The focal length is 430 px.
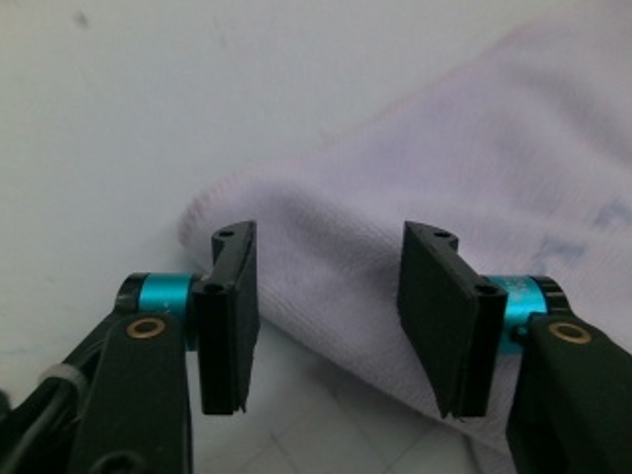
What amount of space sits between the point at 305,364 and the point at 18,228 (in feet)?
0.32

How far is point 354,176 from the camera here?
0.14 m

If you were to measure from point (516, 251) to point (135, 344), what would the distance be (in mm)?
109

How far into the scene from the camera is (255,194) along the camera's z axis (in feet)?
0.39

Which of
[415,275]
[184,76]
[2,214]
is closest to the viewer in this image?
[415,275]

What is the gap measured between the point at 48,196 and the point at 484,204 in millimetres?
141

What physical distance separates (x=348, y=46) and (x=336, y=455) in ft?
0.49

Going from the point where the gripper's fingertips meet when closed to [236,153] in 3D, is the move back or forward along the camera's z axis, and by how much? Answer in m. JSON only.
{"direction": "forward", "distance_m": 0.034}

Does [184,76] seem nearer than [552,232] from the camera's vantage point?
No

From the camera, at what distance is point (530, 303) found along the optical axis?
81 millimetres

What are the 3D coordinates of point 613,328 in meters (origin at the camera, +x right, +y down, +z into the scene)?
(0.078, 0.024, 0.117)

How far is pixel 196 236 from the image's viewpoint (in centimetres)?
11.4

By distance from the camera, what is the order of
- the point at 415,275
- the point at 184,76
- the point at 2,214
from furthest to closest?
the point at 184,76 → the point at 2,214 → the point at 415,275

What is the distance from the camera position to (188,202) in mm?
137

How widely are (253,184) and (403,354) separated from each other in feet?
0.20

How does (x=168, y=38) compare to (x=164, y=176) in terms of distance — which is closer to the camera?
(x=164, y=176)

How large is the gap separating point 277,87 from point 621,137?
133 mm

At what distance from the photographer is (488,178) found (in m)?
0.15

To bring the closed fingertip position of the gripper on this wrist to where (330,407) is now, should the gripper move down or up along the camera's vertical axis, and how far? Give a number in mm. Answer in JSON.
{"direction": "down", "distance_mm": 39}

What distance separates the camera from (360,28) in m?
0.18

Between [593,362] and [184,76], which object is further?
[184,76]

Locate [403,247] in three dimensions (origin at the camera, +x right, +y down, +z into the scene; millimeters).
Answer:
(21, 3, 104)

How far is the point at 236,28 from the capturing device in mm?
174

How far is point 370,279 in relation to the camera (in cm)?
11.1

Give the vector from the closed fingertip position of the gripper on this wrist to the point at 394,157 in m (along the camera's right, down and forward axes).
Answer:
(0.024, -0.034, 0.032)

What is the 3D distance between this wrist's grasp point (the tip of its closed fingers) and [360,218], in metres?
0.02

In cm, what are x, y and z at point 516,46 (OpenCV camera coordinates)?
(8.4, -8.0, 18.4)
